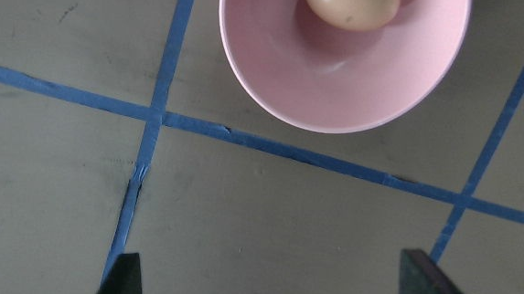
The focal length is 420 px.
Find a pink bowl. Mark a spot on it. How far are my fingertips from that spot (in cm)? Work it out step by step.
Where the fingertips would meet: pixel (266, 260), depth ≈ 16.0 cm
Pink bowl: pixel (324, 78), depth ≈ 27.2 cm
Forward = object depth − fingertip depth = 27.2 − 16.0 = 11.2 cm
Right of the fingertips ≈ 4.5 cm
Down from the fingertips ≈ -7.7 cm
Total distance = √(forward² + right² + down²) = √(11.2² + 4.5² + (-7.7)²) = 14.3 cm
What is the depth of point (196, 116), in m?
0.293
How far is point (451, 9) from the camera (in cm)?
23.4
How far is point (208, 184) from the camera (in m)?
0.308
